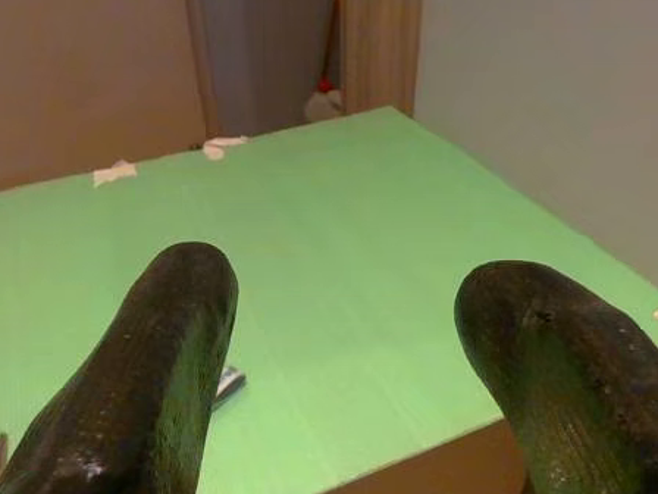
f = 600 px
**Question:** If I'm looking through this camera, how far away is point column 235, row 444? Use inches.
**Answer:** 13.4in

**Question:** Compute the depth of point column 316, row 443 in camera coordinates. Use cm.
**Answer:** 33.8cm

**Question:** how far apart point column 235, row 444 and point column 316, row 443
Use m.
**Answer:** 0.046m

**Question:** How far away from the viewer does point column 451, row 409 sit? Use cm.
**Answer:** 35.3cm

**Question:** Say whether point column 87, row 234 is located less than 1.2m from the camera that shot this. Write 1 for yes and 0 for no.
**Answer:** 1

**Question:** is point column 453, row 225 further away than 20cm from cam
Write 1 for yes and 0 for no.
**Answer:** 1

